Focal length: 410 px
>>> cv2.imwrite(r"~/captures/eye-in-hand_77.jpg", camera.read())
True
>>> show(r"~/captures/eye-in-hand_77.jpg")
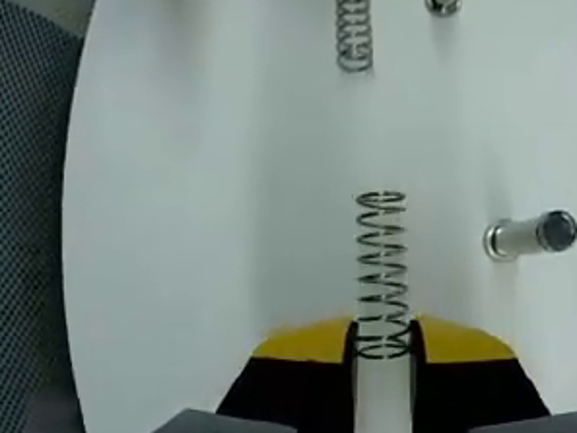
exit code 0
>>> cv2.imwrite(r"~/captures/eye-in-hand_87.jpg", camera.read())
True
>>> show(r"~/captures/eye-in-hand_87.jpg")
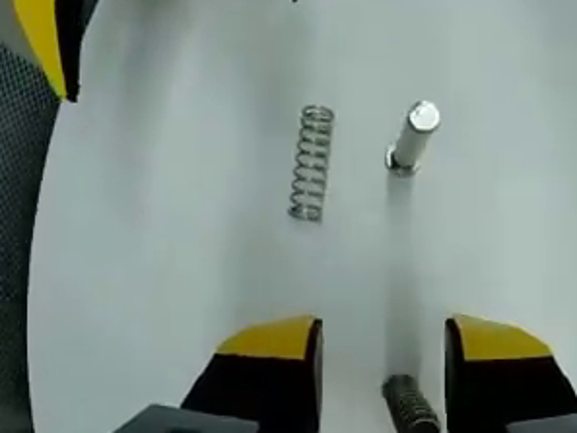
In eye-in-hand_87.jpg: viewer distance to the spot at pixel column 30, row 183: 237 mm
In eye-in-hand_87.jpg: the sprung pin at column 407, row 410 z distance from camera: 140 mm
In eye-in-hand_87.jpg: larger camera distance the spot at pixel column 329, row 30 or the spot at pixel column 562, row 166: the spot at pixel column 329, row 30
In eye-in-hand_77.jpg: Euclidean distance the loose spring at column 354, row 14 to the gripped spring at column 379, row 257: 112 mm
